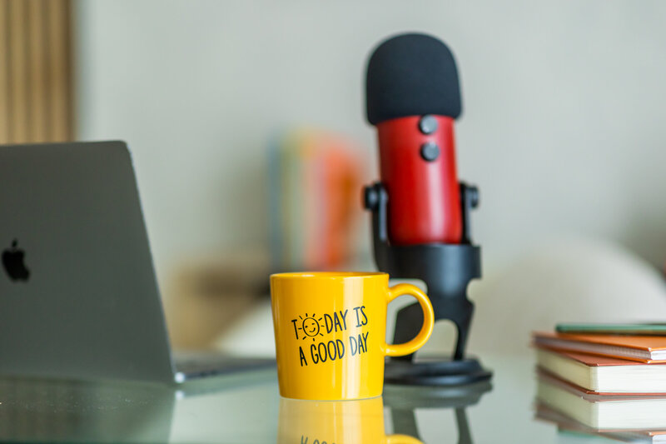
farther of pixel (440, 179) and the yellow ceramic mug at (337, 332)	pixel (440, 179)
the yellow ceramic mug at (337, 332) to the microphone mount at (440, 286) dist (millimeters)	147
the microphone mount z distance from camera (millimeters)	913
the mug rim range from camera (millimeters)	848
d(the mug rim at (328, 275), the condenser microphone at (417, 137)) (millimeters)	161
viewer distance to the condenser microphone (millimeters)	936
